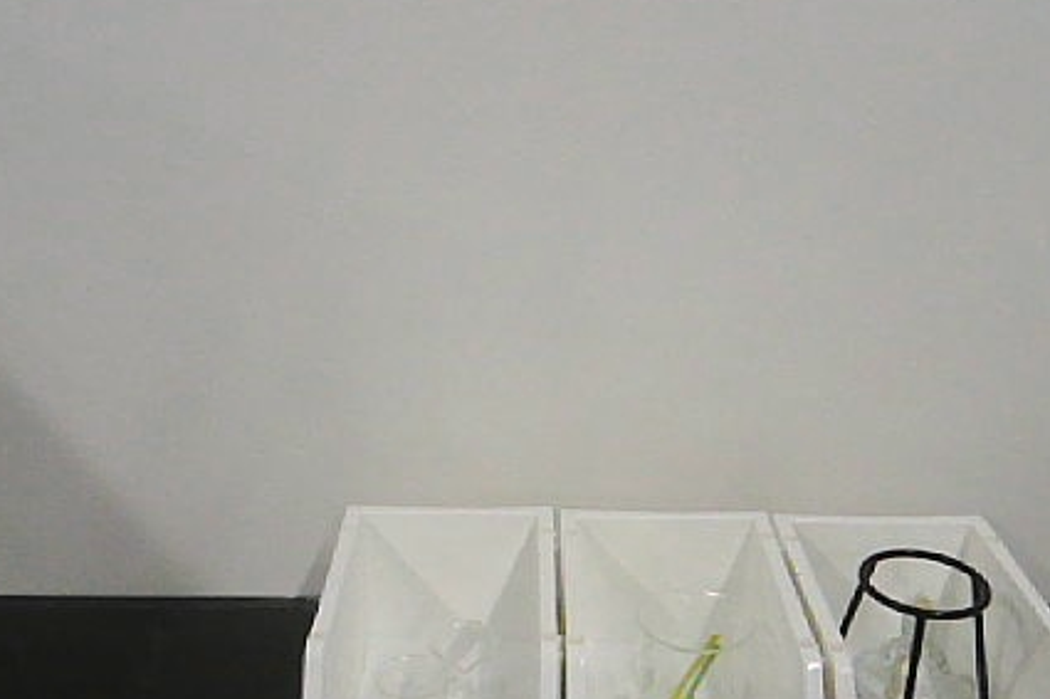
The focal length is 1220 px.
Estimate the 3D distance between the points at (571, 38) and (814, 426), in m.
0.34
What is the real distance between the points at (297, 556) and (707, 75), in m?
0.48
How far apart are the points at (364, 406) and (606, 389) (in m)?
0.19
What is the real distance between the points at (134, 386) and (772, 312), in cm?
48.4
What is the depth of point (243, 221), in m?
0.88
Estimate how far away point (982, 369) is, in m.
0.92
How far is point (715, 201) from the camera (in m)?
0.87
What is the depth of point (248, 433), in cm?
94.3
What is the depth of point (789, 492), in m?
0.95
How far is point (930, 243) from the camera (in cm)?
88.1
